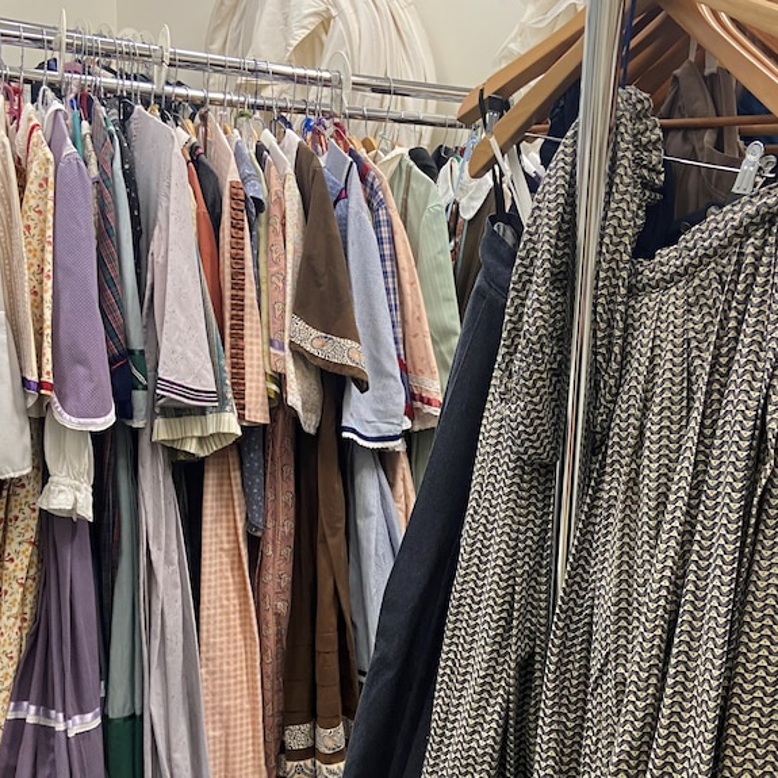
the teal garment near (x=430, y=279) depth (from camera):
7.9 feet.
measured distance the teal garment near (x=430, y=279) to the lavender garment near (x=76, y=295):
2.2 feet.
